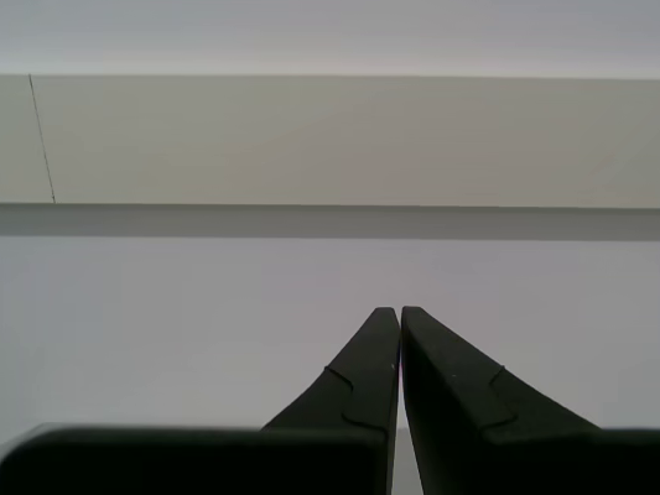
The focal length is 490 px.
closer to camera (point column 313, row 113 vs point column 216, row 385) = Point column 313, row 113.
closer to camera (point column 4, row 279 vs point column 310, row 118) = Point column 310, row 118.
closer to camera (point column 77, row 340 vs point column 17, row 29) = Point column 17, row 29.
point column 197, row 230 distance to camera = 49.4 cm.
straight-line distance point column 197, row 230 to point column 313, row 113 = 16.7 cm.
